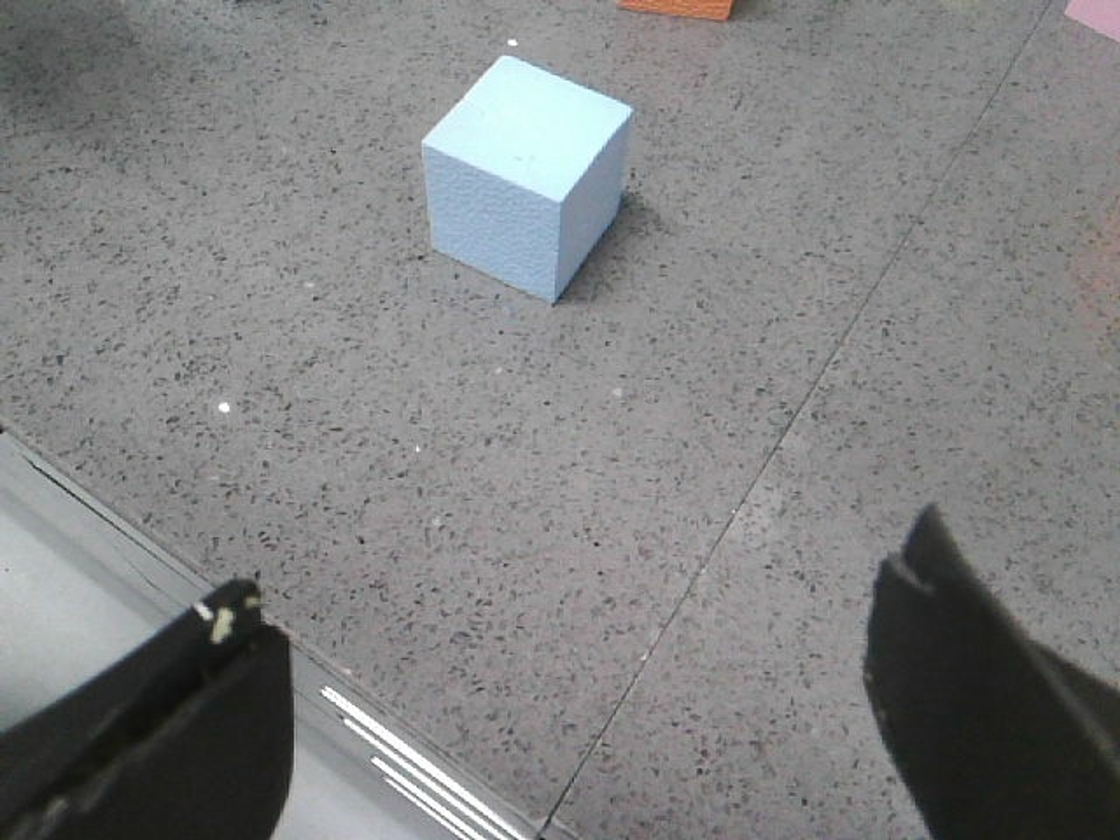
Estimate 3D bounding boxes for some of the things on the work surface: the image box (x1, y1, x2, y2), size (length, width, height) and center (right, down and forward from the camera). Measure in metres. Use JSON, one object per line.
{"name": "light blue cube", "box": [422, 56, 632, 301], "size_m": [0.063, 0.060, 0.060], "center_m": [-0.012, -0.093, 0.347]}

